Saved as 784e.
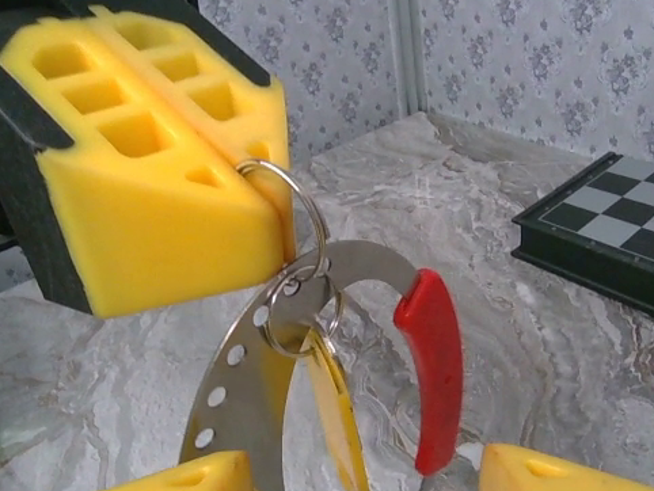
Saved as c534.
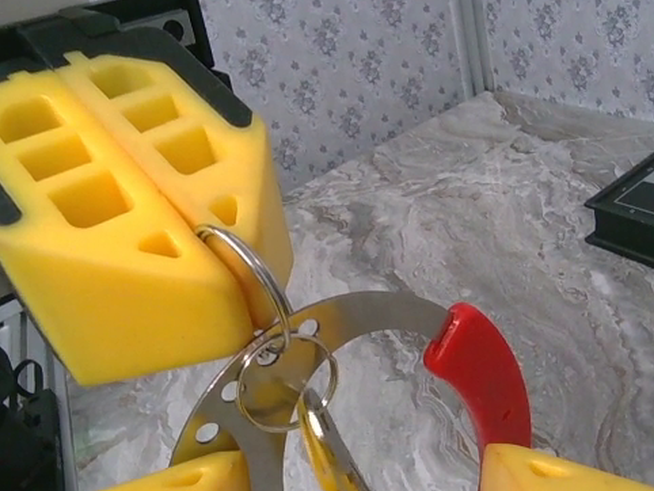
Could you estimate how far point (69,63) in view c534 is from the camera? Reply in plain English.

Around 11.0 centimeters.

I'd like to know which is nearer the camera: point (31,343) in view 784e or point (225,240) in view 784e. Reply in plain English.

Looks like point (225,240) in view 784e.

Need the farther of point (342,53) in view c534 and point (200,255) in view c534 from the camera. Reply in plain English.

Point (342,53) in view c534 is deeper.

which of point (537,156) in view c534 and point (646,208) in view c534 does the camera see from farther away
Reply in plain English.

The more distant is point (537,156) in view c534.

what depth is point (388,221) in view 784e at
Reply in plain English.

Depth: 62.3 centimeters.

